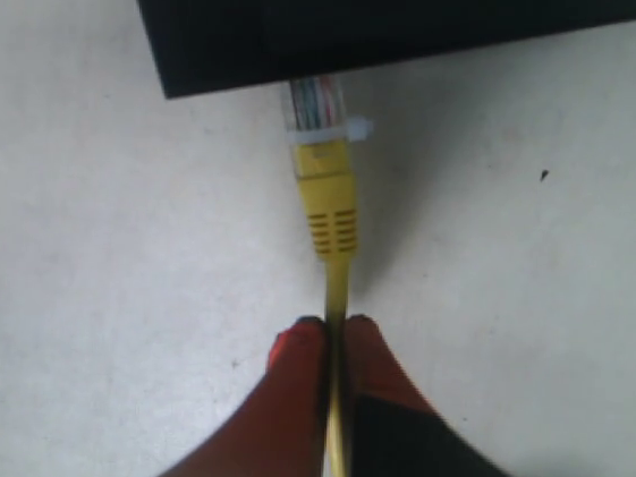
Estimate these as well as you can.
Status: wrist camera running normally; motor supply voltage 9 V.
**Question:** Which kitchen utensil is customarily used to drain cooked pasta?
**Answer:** A colander

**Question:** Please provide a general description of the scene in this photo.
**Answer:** A yellow cable with a clear plug extends from a black, straight-edged object at the top of the view. Reddish, dark-tipped gripper fingers meet around the cable near the bottom. The background is a pale surface with a few small dark specks.

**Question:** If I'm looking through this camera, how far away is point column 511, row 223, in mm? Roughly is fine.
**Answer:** 129

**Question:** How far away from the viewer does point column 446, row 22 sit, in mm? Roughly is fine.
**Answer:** 84

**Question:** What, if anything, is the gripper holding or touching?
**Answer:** A yellow cable

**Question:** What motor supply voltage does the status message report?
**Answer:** 9 V

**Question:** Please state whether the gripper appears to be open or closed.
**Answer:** The gripper appears to be closed, with its fingers brought together.

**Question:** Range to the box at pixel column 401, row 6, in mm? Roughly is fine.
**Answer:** 84

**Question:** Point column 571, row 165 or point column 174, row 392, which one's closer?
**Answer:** point column 571, row 165

